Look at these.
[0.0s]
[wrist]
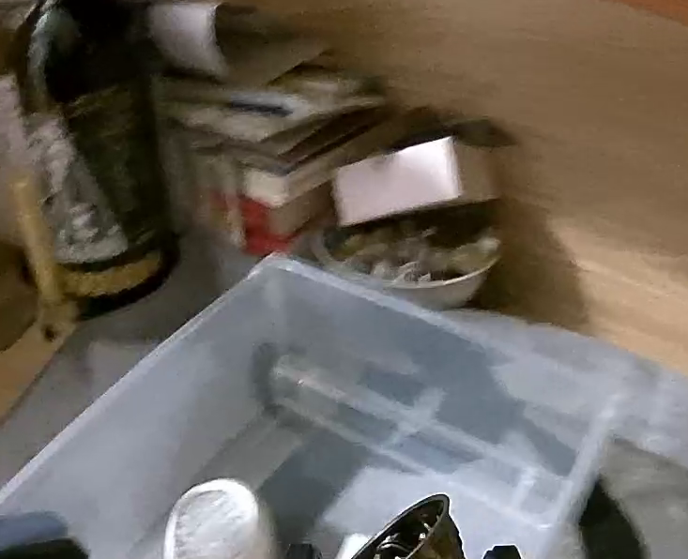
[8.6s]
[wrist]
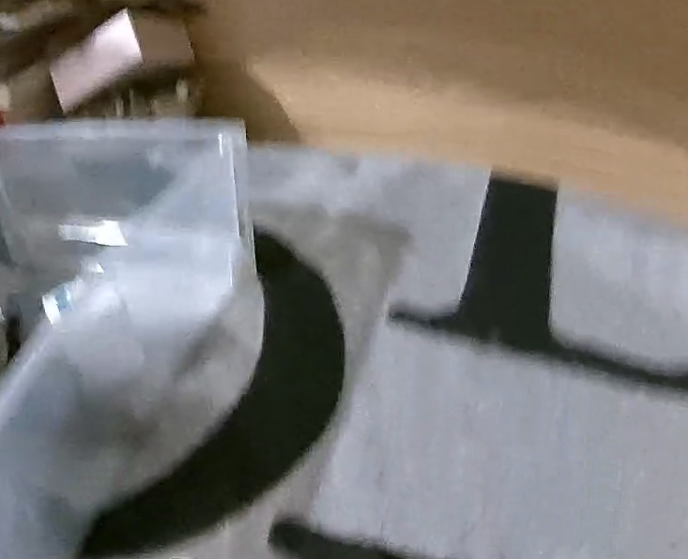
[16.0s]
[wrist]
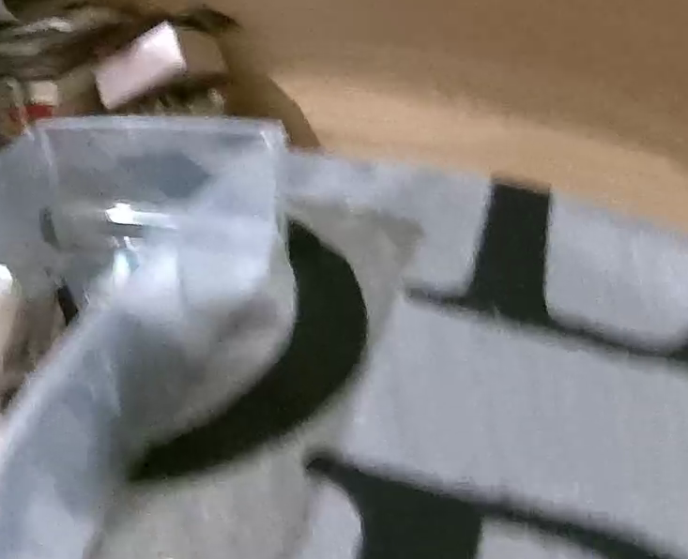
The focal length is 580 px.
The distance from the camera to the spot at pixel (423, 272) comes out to 0.309 meters.
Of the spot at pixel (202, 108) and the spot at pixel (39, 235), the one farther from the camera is the spot at pixel (202, 108).
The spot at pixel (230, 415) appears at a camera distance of 0.230 meters.
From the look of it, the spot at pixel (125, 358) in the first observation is 0.310 meters from the camera.
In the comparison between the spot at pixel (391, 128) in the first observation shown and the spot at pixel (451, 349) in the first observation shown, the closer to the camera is the spot at pixel (451, 349) in the first observation shown.
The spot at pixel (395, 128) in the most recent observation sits 0.431 meters from the camera.
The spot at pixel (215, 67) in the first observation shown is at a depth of 0.298 meters.
